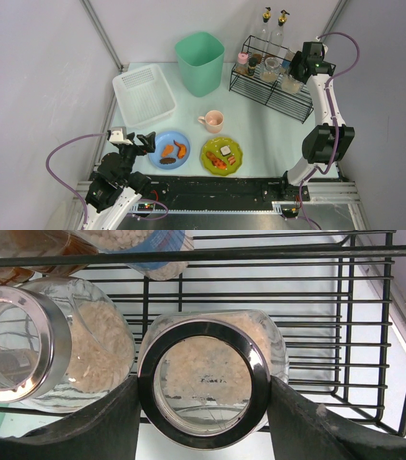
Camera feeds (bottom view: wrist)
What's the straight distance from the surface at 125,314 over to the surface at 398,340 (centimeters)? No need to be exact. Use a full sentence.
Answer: The Euclidean distance from the surface at 125,314 to the surface at 398,340 measures 38 cm.
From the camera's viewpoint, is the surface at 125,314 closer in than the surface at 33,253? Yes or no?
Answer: No.
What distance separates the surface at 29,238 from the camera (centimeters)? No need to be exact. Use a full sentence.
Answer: The distance between the lens and the surface at 29,238 is 22 cm.
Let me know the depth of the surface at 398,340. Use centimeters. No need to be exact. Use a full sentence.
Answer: The surface at 398,340 lies at roughly 34 cm from the camera.
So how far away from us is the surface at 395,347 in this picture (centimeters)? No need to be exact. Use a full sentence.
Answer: The depth at the surface at 395,347 is 34 cm.
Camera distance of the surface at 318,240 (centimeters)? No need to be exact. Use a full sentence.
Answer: Measured from the camera, the surface at 318,240 is 35 cm away.
